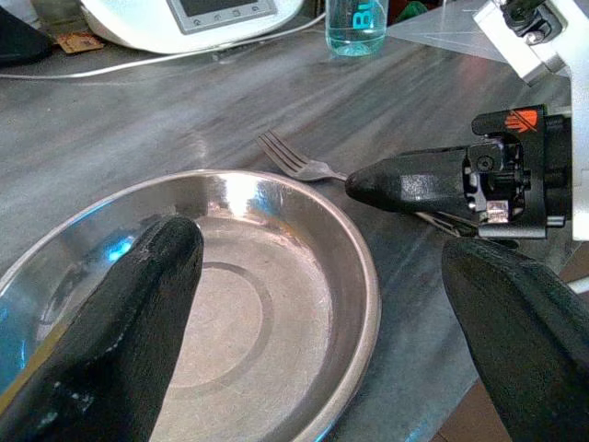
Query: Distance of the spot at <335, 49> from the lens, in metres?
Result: 0.434 metres.
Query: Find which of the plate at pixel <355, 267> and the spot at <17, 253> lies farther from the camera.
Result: The spot at <17, 253>.
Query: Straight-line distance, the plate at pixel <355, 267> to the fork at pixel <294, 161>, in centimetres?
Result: 12.9 centimetres.
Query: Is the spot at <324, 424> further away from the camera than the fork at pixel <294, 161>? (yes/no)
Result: No.
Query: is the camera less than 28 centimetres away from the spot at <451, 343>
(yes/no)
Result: Yes.
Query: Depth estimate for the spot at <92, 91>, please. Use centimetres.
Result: 39.3 centimetres.
